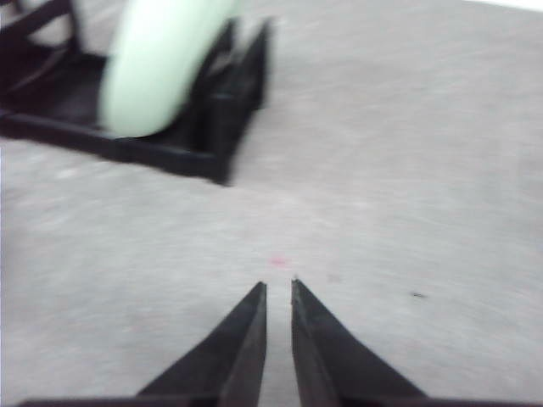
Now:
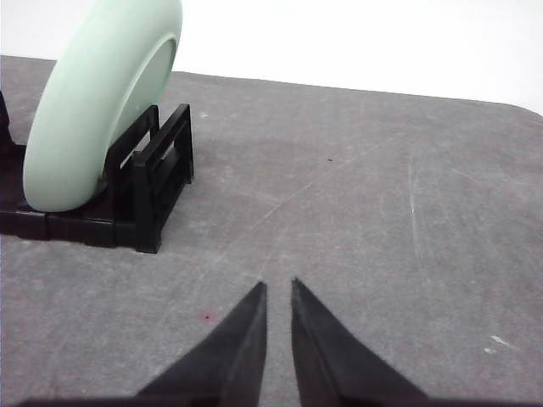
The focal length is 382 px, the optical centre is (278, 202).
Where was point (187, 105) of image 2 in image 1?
[265, 21]
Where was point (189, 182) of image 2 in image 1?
[263, 108]
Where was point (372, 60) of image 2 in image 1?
out of view
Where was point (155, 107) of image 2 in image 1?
[231, 20]
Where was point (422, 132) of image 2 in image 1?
[534, 60]
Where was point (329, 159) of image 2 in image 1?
[419, 89]
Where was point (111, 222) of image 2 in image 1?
[186, 151]
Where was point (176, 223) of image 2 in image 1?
[248, 155]
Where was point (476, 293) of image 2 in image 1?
out of view
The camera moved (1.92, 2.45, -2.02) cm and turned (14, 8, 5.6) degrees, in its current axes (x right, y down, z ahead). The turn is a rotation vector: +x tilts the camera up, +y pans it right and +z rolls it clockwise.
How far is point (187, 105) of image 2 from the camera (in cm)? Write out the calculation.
Match in image 1: (265, 21)
Lens distortion: small
Without the rotation = (265, 21) rotated by (-14, -8, -5.6) degrees = (202, 128)
Parallax in y = 128 - 105 = 23 px
Pixels from centre = 128 - 202 = -74 px
Depth = (focal length · move down - pixels from centre · move ahead) / parallax = (382 · 2.45 - (-74) · (-2.02)) / 23 = (935.9 - 149.48) / 23 = 786.42 / 23 = 34.2 cm
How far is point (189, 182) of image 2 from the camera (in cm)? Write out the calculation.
Match in image 1: (263, 108)
Lens distortion: small
Without the rotation = (263, 108) rotated by (-14, -8, -5.6) degrees = (205, 207)
Parallax in y = 207 - 182 = 25 px
Pixels from centre = 207 - 202 = 5 px
Depth = (focal length · move down - pixels from centre · move ahead) / parallax = (382 · 2.45 - 5 · (-2.02)) / 25 = (935.9 - (-10.1)) / 25 = 946 / 25 = 37.8 cm
